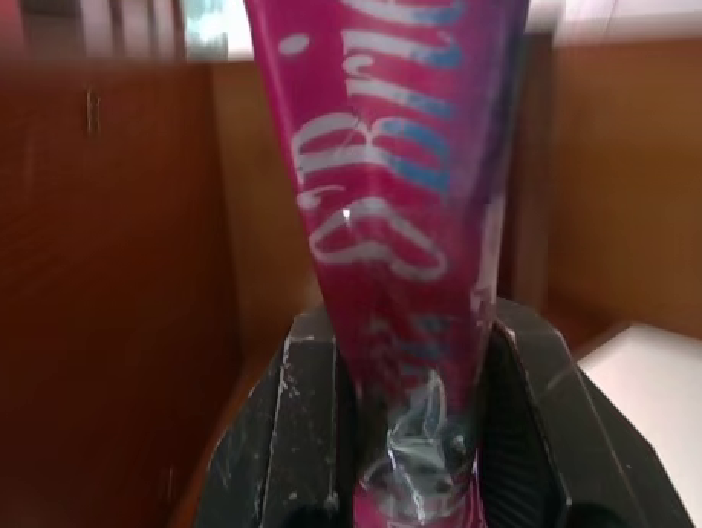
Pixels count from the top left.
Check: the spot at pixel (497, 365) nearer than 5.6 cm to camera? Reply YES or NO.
NO

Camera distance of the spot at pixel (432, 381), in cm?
I'd estimate 6.7 cm.

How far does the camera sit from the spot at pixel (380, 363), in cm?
I'd say 6.7 cm.

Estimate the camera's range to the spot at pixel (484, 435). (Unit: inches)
Looks like 3.0 in.

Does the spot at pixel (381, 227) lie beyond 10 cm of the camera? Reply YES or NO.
NO

